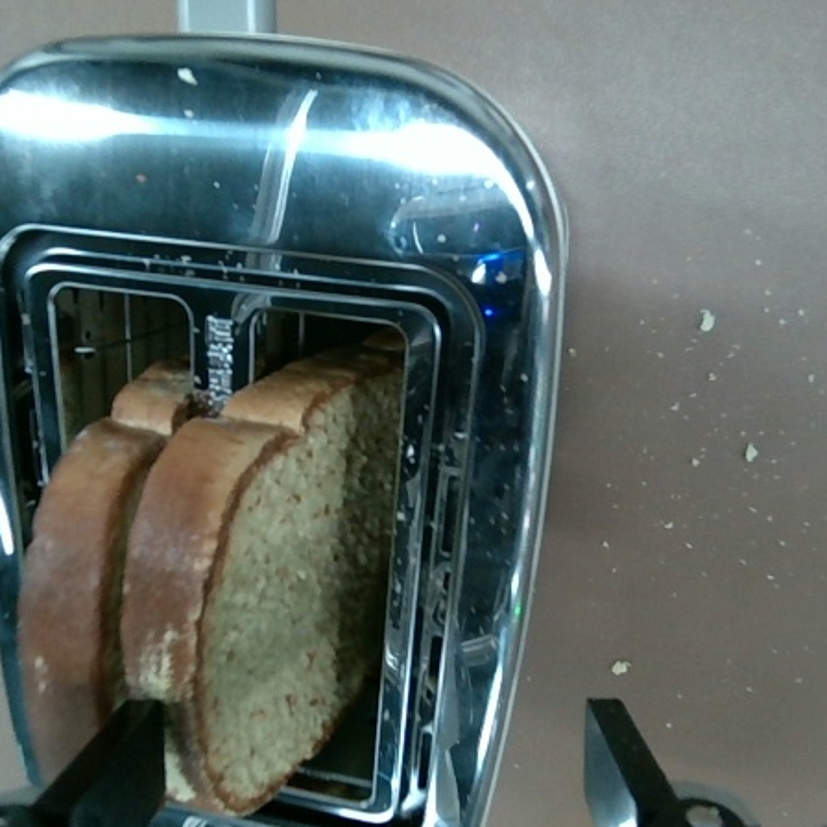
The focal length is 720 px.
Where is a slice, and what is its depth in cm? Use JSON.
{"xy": [261, 527], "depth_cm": 14.9}
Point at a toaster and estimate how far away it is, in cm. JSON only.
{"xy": [237, 205], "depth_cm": 15.2}
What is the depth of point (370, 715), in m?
0.207
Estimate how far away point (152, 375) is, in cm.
18.1
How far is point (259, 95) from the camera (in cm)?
14.7
